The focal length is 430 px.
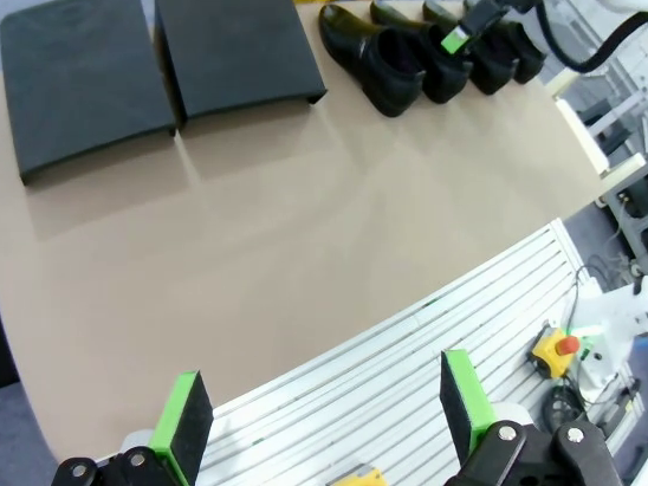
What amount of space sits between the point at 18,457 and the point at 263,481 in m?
1.020

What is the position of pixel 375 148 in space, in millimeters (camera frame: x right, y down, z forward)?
(84, -154, 685)

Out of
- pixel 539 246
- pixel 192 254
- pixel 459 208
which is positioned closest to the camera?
pixel 192 254

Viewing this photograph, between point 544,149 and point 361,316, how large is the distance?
0.604m

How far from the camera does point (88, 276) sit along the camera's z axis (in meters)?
0.473

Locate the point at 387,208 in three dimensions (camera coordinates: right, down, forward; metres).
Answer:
(0.096, -0.052, 0.649)

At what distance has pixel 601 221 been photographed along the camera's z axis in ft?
7.285

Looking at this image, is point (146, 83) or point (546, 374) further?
point (546, 374)

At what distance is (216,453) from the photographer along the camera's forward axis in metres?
0.571

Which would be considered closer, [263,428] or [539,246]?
[263,428]

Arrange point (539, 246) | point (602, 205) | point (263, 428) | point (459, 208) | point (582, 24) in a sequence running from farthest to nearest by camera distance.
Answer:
point (582, 24) → point (602, 205) → point (539, 246) → point (459, 208) → point (263, 428)

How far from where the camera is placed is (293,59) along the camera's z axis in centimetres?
60.3

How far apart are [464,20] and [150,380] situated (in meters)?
0.619

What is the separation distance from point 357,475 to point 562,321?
1.962ft

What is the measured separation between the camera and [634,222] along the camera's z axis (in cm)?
199.4

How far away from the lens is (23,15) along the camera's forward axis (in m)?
0.438

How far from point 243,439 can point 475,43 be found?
34.14 inches

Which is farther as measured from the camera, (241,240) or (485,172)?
(485,172)

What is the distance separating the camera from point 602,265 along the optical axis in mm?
2092

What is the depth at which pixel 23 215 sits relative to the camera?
0.465 m

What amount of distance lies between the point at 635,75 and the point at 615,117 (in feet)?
5.161

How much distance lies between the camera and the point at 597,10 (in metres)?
2.829

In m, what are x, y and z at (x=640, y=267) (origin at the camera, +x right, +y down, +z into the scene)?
(1.910, 0.143, 2.100)
